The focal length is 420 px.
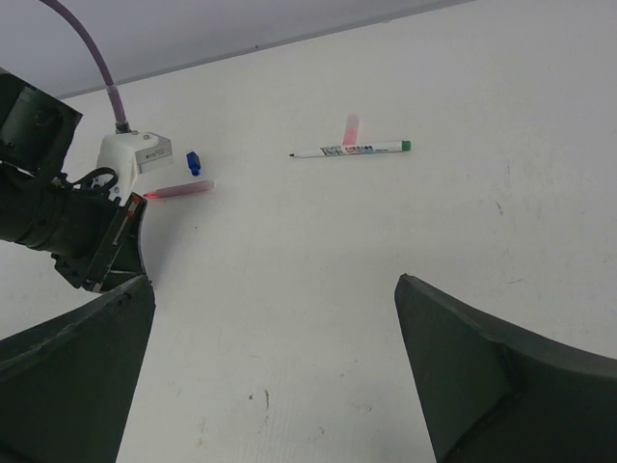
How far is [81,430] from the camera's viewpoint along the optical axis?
0.300 feet

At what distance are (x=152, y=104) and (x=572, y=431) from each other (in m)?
0.671

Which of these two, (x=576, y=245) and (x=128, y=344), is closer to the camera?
(x=128, y=344)

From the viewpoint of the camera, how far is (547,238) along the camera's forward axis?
0.352 m

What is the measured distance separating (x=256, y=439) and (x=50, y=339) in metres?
0.306

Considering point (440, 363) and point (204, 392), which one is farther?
point (204, 392)

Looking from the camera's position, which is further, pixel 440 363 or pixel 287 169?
pixel 287 169

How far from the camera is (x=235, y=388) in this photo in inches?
14.79

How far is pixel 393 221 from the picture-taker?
1.326 feet

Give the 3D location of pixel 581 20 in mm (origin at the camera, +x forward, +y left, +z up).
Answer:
(441, -276, 214)

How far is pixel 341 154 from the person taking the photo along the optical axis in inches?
18.09

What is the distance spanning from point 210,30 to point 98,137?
242 millimetres

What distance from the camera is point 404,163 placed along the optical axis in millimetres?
431

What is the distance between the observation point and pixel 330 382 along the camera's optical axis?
35.2 centimetres

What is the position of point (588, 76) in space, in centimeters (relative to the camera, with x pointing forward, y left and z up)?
(40.9, -26.2, 14.6)

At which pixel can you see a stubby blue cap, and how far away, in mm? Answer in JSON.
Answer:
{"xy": [194, 162], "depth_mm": 519}

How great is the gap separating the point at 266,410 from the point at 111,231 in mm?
208

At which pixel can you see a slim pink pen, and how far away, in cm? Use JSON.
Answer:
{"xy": [180, 190], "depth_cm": 51.3}

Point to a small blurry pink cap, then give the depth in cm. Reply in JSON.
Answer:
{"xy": [349, 128], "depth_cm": 47.5}

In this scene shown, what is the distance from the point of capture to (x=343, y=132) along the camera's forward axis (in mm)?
476
